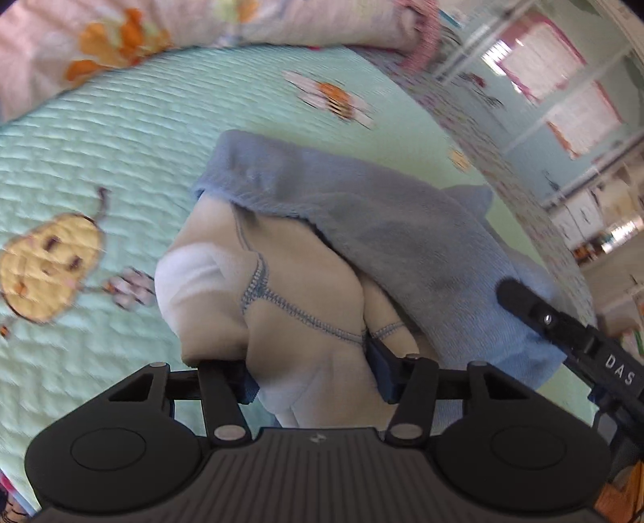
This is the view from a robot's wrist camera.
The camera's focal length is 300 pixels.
1. How far does the camera sit from point column 380, row 126?
522 mm
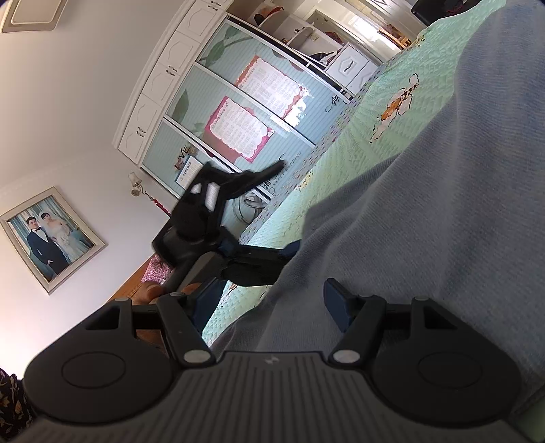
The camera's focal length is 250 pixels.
2. How far does the camera sit from point column 189, row 173?
2772 mm
